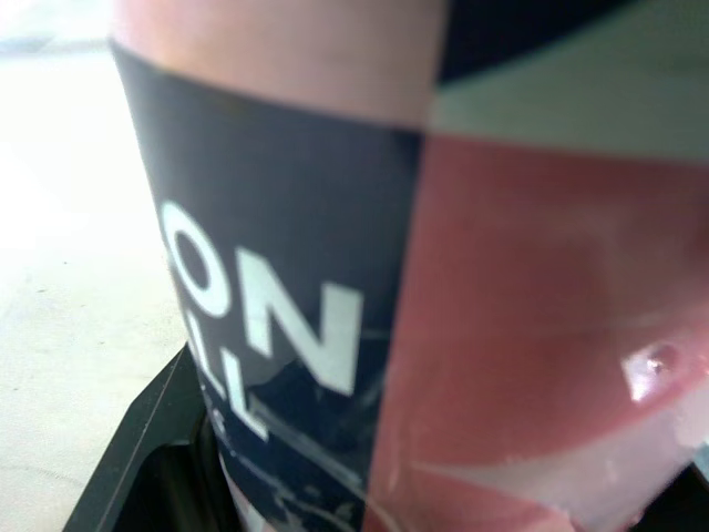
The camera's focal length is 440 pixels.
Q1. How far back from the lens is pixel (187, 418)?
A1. 64 mm

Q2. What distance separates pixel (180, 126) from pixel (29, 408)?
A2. 87 mm

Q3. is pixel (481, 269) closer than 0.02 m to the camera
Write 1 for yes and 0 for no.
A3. 0

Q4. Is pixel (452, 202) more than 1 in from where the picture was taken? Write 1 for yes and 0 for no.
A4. 1

